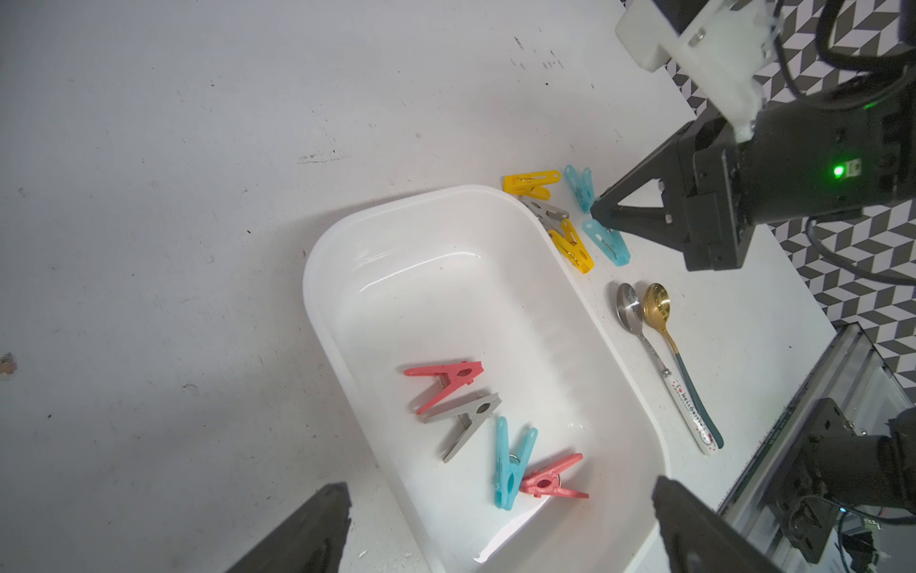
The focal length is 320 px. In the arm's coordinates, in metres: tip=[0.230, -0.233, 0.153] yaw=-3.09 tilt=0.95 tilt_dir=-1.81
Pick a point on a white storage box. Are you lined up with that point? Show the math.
White storage box: at (317, 298)
Spot straight below the gripper: (402, 469)
Error right in the picture ≈ -0.065 m
Error up in the picture ≈ 0.085 m
Picture right, in the arm's axes = (cos(yaw), sin(yaw)) = (cos(-3.09), sin(-3.09)) = (-0.999, -0.052)
Picture up, in the arm's axes = (-sin(yaw), cos(yaw)) = (0.052, -0.999)
Move = error right × picture right + error up × picture up = -0.065 × (-0.999, -0.052) + 0.085 × (0.052, -0.999) = (0.069, -0.082) m
New position = tip + move = (0.230, -0.233) + (0.069, -0.082) = (0.299, -0.315) m
Distance to move = √(0.069² + (-0.082)²) = 0.107 m
Lined up (within 0.02 m)? 0.107 ≥ 0.02, so no
